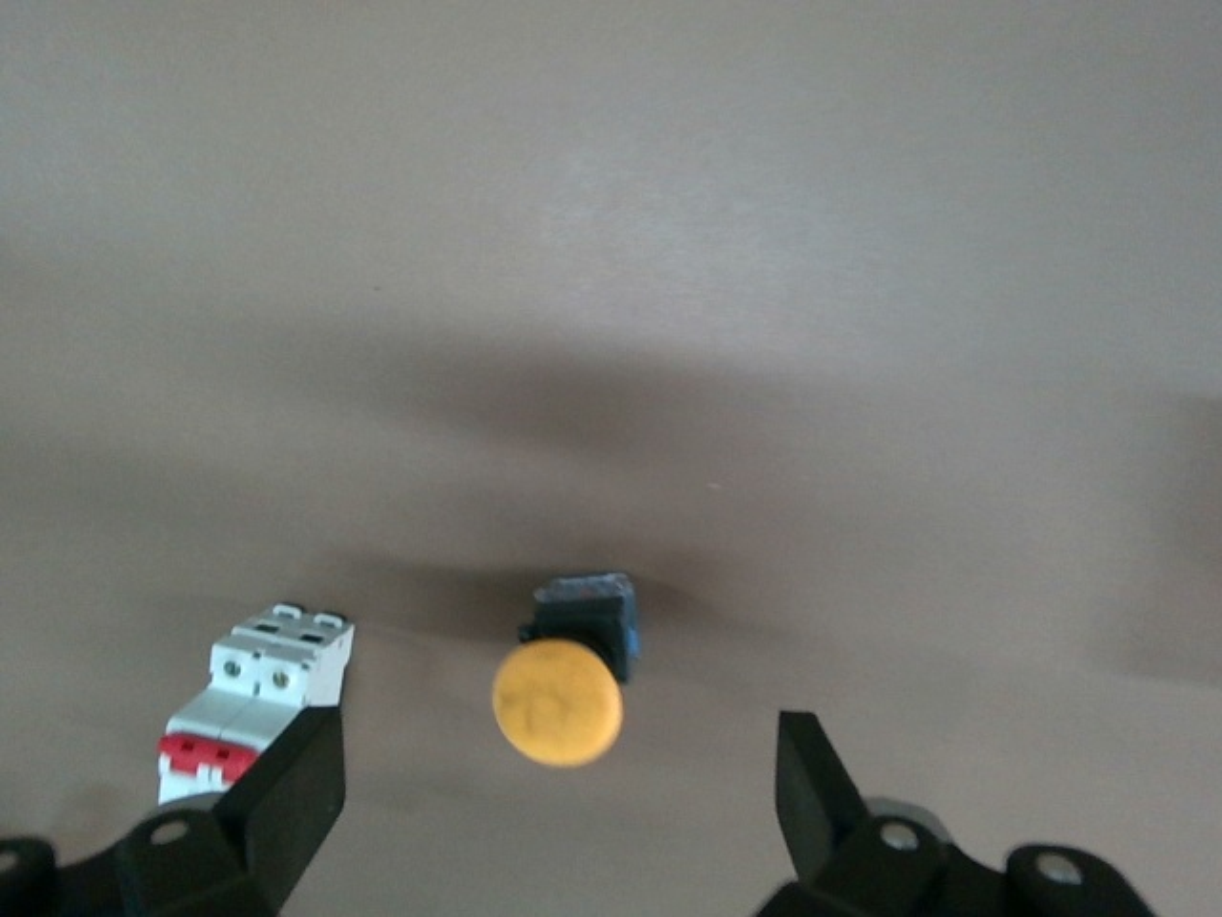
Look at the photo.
Set the gripper width for the yellow button at x=558, y=702: how wide is it? No need to be exact. Don't use digits.
Four centimetres.

